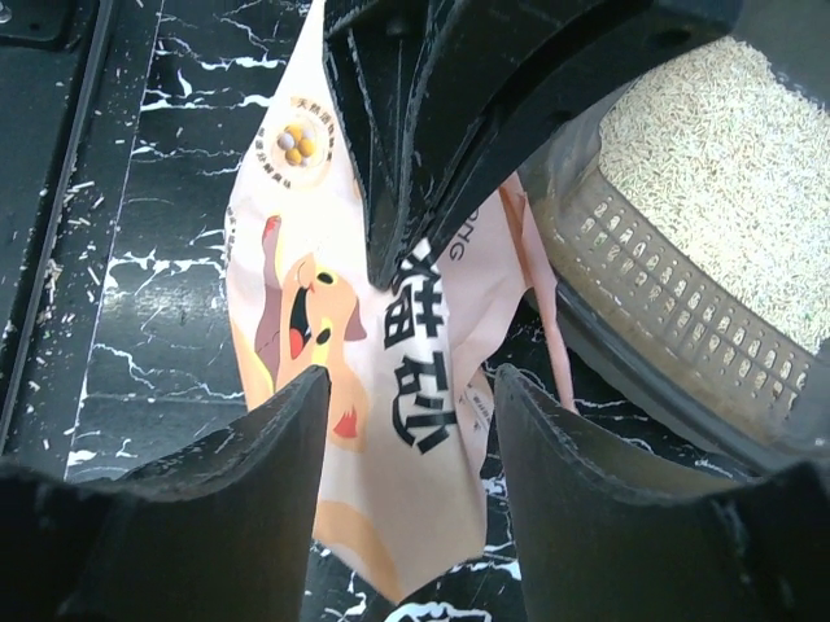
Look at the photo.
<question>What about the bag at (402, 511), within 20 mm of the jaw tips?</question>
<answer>no</answer>
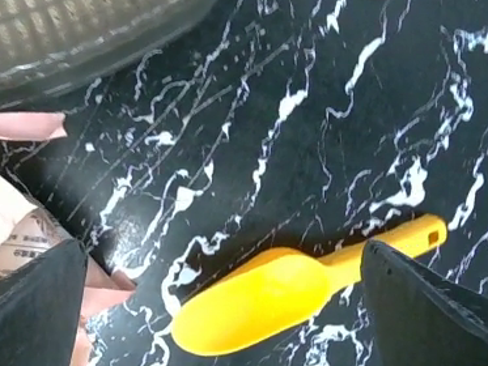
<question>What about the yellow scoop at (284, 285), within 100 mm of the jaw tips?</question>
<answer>no</answer>
